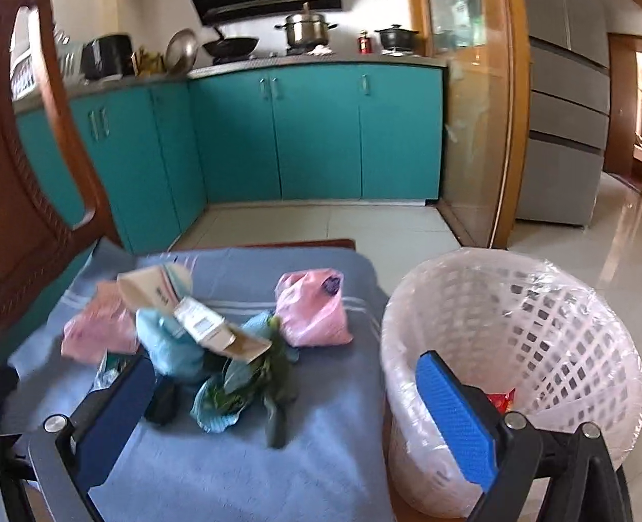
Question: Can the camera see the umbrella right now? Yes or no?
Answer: No.

